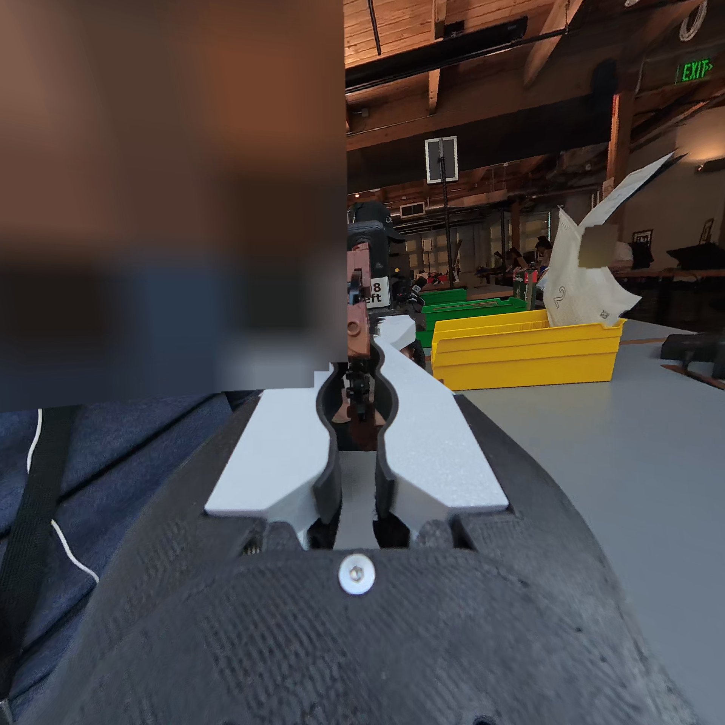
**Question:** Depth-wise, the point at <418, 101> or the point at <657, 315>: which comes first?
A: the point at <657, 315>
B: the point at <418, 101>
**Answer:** A

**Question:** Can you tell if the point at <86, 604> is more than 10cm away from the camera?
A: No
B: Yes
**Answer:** B

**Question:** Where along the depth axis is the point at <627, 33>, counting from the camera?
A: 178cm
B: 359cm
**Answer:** B

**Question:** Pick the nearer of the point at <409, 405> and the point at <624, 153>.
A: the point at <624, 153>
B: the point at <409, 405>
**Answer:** B

